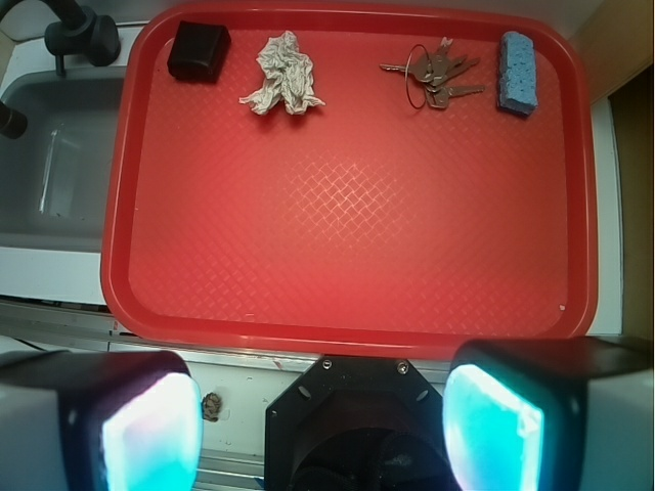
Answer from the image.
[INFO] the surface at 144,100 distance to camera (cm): 31
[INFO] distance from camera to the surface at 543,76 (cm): 29
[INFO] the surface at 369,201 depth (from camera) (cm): 29
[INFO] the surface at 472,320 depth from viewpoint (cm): 28
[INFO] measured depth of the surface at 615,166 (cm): 29
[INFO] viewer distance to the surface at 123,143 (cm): 29
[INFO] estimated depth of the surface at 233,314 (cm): 28
